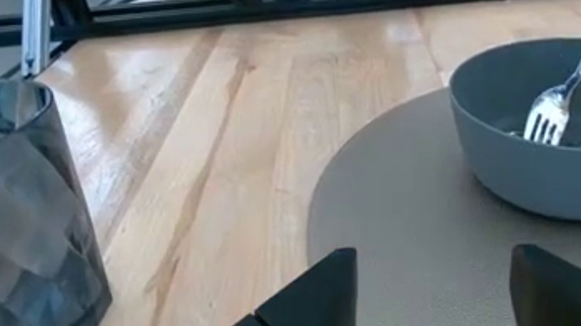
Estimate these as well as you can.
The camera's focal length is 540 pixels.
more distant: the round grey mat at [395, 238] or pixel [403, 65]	pixel [403, 65]
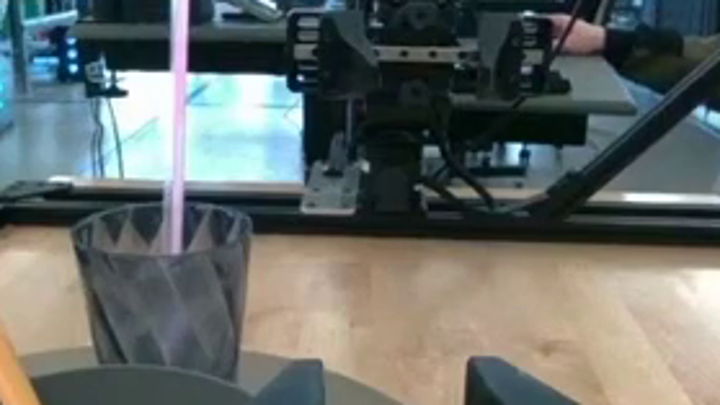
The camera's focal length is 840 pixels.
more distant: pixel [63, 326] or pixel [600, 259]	pixel [600, 259]
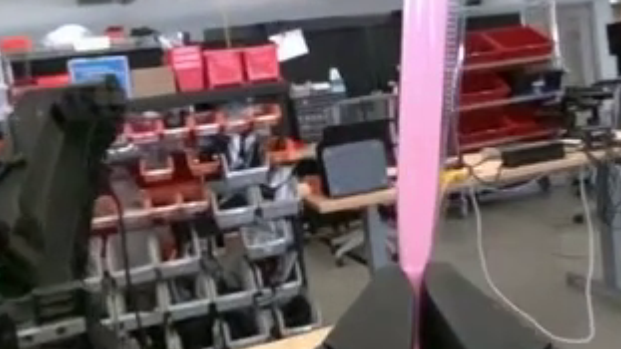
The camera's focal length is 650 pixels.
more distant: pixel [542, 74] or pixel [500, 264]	pixel [542, 74]
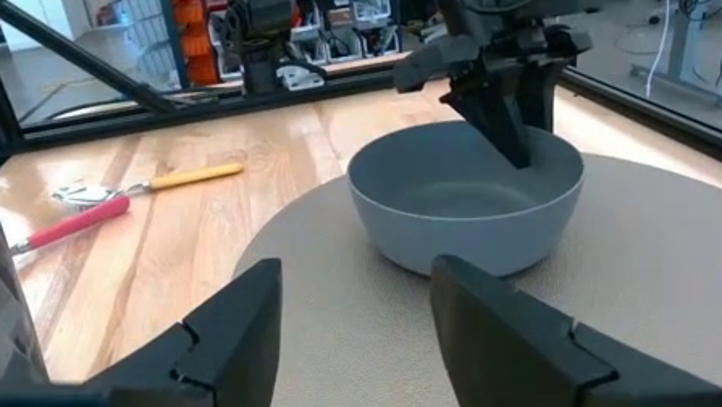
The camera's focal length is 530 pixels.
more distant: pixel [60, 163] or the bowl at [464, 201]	pixel [60, 163]
